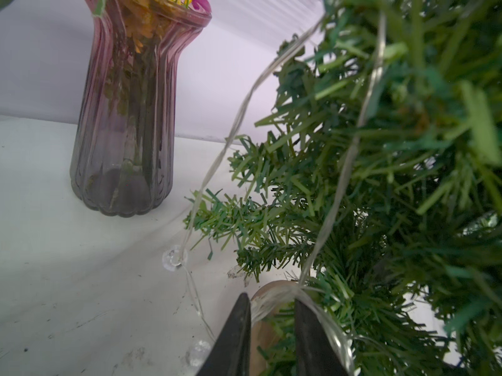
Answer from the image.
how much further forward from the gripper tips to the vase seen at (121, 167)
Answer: ~0.136 m
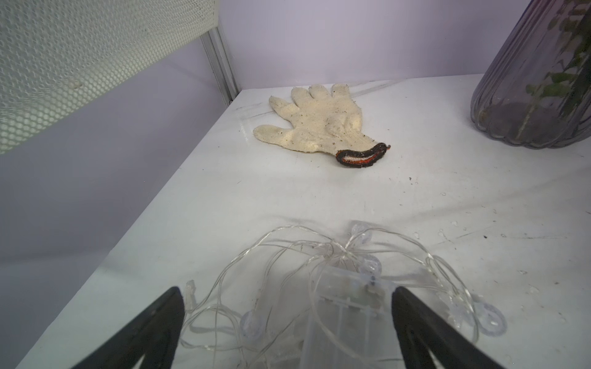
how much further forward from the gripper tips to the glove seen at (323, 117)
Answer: ~0.248 m
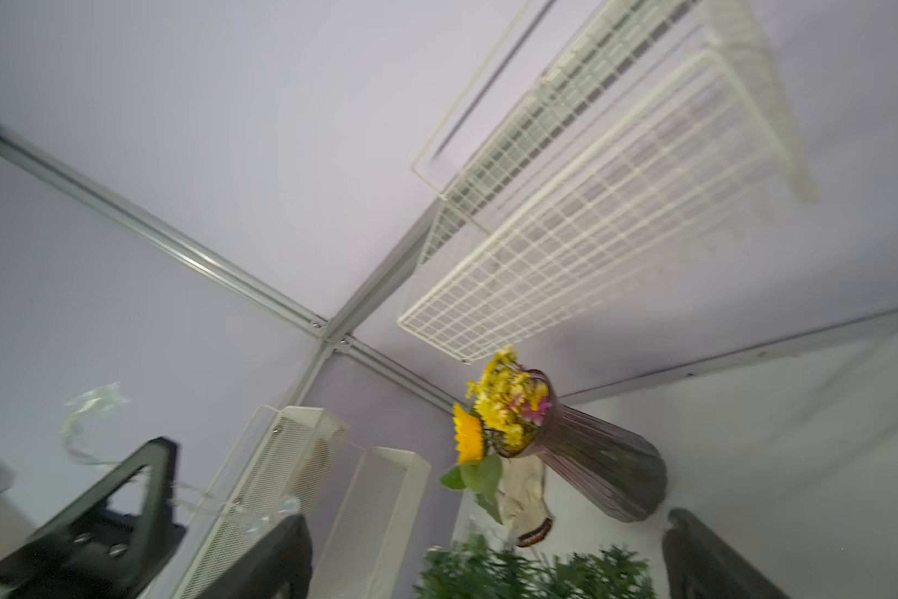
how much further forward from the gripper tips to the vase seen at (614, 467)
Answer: ~0.255 m
